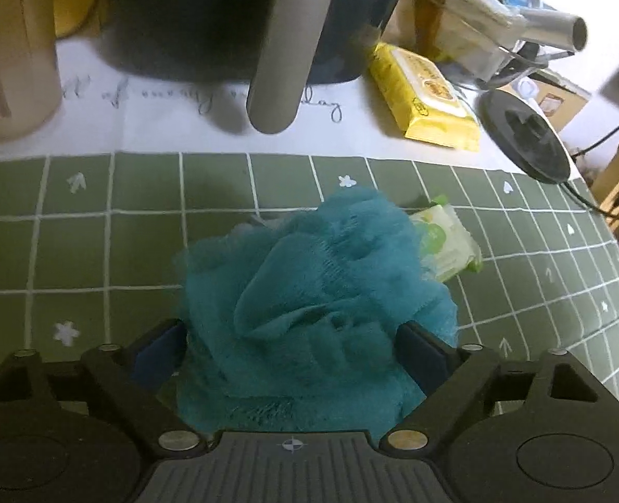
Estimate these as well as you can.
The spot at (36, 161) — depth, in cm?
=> 20.9
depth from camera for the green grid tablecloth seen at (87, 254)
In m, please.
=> 0.197
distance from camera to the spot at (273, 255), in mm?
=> 125
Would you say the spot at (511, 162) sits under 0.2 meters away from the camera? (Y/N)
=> N
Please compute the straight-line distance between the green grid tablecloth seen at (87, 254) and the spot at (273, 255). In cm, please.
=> 13.7
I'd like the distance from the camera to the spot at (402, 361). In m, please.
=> 0.121
